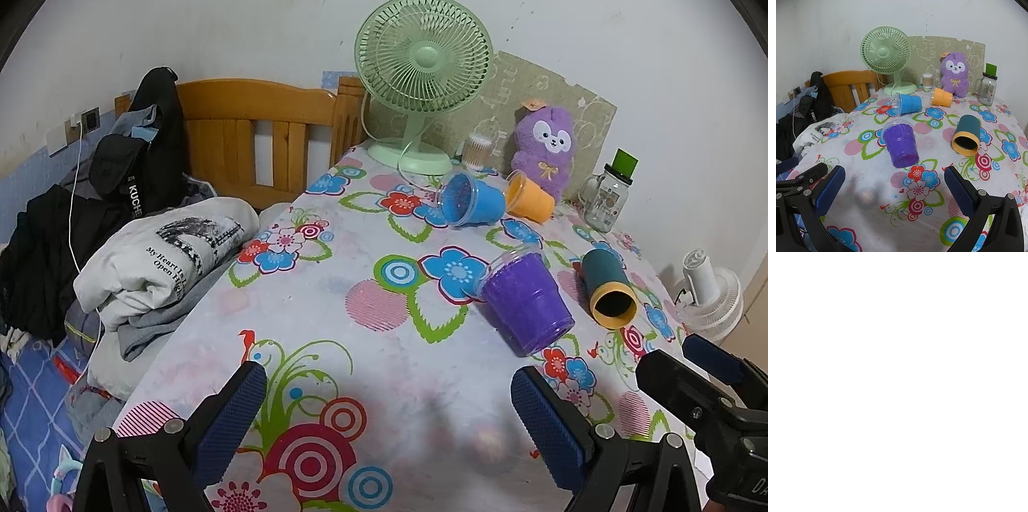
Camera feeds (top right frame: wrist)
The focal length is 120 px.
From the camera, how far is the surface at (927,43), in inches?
19.6 in.
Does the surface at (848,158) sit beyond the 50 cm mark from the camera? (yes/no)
No.
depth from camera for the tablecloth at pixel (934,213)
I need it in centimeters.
15.7 cm.
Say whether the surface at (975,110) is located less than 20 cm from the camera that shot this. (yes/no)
No.
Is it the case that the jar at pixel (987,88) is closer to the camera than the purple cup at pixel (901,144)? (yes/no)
No.
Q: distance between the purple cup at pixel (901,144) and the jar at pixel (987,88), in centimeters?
45.4 cm.
